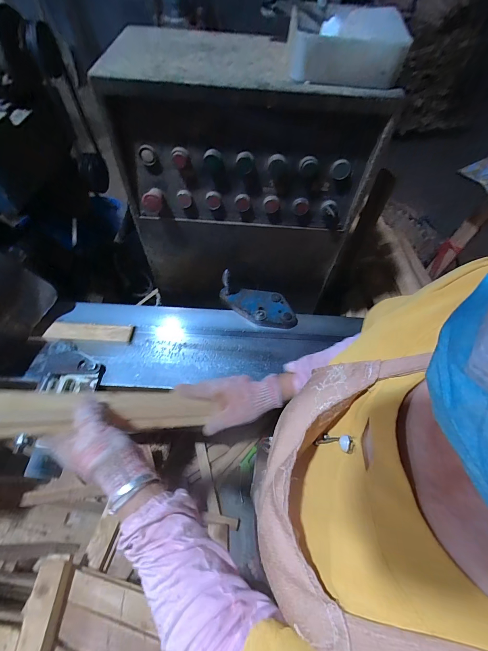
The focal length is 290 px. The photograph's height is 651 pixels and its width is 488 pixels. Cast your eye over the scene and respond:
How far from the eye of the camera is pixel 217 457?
1.232m

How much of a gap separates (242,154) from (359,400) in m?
0.427

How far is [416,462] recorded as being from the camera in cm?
19.8

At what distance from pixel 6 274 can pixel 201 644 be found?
677 mm

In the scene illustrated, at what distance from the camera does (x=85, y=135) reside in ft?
2.534

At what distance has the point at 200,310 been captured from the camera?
0.703m

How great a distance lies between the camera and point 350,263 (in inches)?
41.18

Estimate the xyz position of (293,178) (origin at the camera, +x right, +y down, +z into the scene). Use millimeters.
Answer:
(87, -258, 506)

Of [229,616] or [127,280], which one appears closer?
[229,616]

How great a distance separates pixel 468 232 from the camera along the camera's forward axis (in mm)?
977

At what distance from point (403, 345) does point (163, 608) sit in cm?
34.3

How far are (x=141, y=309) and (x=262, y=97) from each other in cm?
50.0

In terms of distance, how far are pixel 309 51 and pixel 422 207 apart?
1490 millimetres

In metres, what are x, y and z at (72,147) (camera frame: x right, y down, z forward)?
(-0.455, -0.473, 0.761)

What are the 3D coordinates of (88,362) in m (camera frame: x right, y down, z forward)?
(-0.342, 0.080, 0.632)

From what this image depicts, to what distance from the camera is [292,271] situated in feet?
2.407

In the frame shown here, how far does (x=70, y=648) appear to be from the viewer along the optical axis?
1.548 feet

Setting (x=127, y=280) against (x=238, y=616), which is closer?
(x=238, y=616)

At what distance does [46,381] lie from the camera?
0.588 m

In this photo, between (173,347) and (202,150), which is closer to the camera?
(202,150)

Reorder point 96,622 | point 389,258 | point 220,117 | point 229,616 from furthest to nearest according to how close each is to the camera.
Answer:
point 389,258
point 96,622
point 220,117
point 229,616

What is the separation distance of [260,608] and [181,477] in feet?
3.138

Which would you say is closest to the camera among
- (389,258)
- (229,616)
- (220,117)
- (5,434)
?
(229,616)
